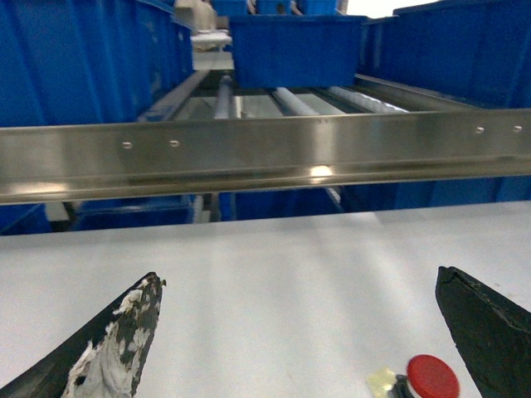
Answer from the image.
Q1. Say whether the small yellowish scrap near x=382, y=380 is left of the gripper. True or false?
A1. False

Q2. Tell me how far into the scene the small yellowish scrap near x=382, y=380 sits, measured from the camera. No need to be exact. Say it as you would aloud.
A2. Thirty-two centimetres

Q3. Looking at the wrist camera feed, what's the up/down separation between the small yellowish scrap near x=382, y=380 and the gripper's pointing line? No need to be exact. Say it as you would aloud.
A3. Down by twenty-four centimetres

